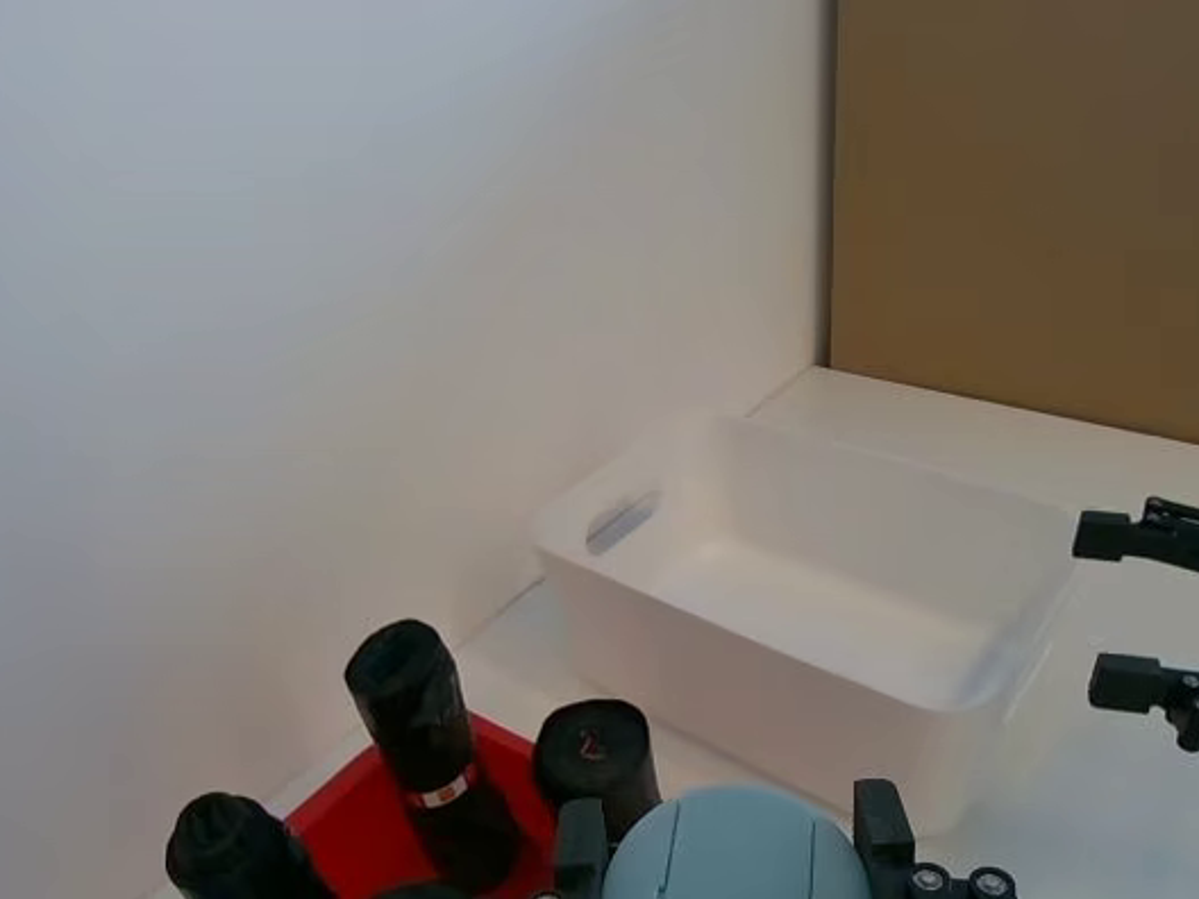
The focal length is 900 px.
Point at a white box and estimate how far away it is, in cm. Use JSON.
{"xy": [823, 607], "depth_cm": 64.2}
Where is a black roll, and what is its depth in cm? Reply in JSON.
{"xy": [248, 879], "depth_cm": 32.3}
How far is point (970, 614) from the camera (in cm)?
60.0
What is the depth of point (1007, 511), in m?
0.547
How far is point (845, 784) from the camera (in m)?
0.477
